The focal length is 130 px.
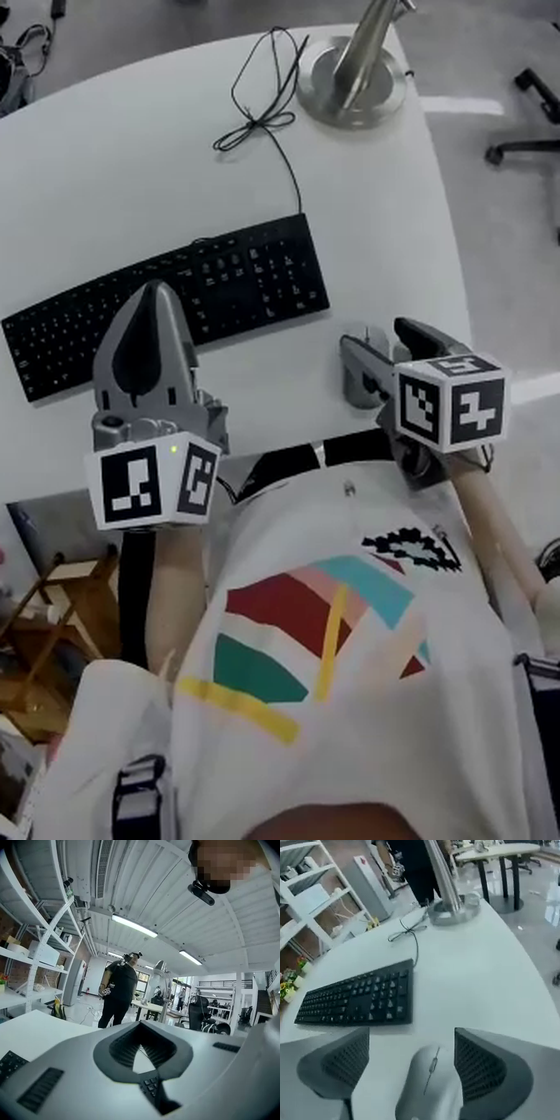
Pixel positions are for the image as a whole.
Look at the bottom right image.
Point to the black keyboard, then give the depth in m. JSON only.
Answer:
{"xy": [359, 996], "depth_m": 0.253}

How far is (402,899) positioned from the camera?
3389 millimetres

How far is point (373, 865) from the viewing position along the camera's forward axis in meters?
3.27

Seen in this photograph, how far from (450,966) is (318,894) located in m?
1.78

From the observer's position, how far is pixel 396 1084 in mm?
150

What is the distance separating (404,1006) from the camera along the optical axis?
0.20 metres

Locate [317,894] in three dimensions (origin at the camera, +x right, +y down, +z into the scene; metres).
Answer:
(-1.198, -0.975, 1.046)

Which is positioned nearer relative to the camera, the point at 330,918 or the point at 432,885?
the point at 432,885

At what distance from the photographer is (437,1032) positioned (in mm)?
175

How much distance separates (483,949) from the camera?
0.736 ft

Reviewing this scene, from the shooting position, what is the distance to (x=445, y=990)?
0.21 m

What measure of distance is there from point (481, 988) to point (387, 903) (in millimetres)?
3252

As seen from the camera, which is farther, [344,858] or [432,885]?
[344,858]

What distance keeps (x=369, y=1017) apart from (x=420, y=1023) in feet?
0.29

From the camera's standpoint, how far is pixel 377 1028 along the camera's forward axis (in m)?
0.21

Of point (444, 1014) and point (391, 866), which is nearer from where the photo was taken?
point (444, 1014)

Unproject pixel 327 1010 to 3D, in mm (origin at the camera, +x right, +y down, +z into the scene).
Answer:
(-220, 77, 270)

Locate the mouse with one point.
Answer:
(427, 1094)

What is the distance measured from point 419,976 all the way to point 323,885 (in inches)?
112.87

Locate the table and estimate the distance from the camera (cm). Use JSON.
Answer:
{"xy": [488, 967], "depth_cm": 20.1}
